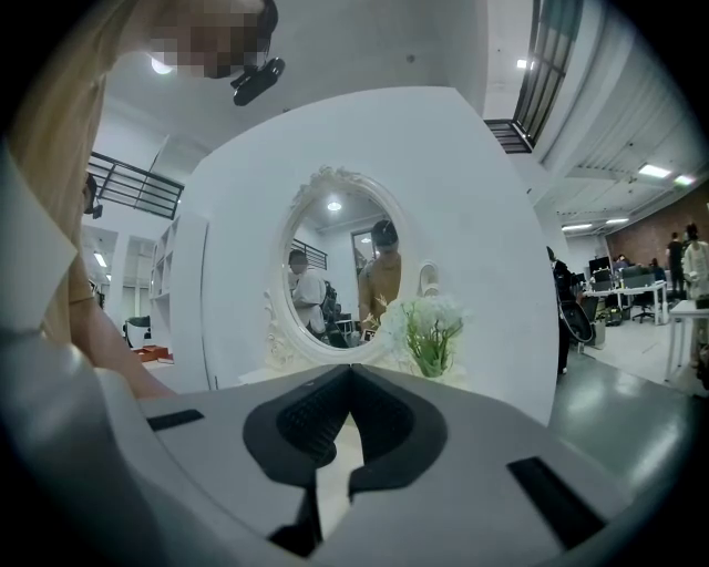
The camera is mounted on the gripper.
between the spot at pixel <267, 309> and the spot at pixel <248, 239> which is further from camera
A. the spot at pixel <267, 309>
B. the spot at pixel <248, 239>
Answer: B
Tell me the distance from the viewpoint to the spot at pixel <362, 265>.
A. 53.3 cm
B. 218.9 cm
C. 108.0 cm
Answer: A
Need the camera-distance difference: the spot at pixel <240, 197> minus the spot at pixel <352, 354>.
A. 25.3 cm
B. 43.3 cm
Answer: B
